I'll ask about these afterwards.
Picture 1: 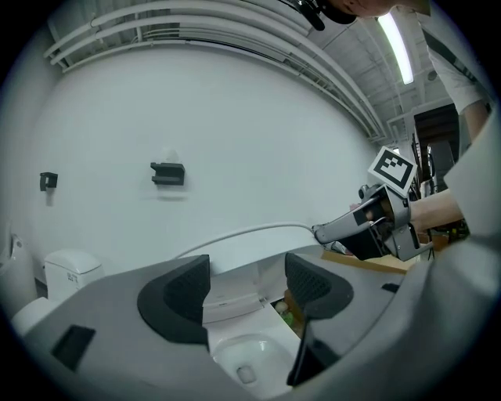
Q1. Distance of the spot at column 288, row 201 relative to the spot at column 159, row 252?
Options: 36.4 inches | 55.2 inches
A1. 36.4 inches

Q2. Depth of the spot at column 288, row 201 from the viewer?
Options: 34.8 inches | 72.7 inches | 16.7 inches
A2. 34.8 inches

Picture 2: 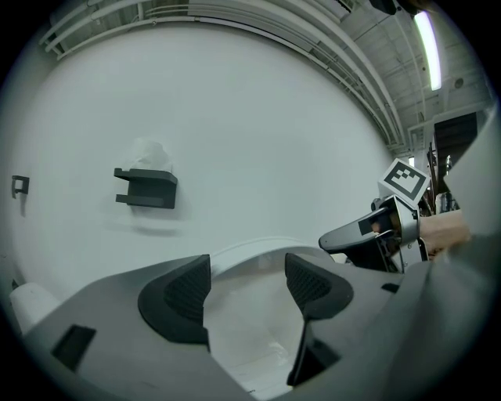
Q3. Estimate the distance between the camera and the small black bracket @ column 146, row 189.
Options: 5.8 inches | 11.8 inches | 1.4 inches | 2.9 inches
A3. 11.8 inches

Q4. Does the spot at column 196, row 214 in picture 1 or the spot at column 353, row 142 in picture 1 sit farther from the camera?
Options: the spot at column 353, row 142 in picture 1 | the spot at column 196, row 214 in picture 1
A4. the spot at column 353, row 142 in picture 1

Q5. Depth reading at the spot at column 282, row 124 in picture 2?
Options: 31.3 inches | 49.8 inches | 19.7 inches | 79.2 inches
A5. 19.7 inches

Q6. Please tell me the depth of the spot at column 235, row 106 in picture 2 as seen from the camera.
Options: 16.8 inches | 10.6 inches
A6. 16.8 inches

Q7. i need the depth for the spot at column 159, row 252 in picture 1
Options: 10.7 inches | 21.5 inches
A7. 21.5 inches

